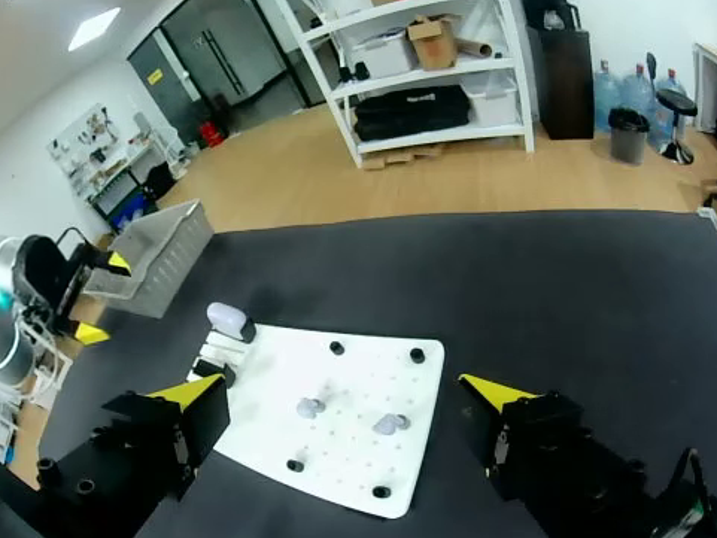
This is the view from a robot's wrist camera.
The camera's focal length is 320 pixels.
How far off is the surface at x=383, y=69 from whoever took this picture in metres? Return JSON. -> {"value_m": 1.50}
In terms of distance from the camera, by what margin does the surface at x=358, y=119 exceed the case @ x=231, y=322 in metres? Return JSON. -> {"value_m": 1.57}
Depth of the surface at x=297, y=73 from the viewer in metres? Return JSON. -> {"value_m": 3.28}
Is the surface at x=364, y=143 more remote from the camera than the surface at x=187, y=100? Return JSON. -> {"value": false}
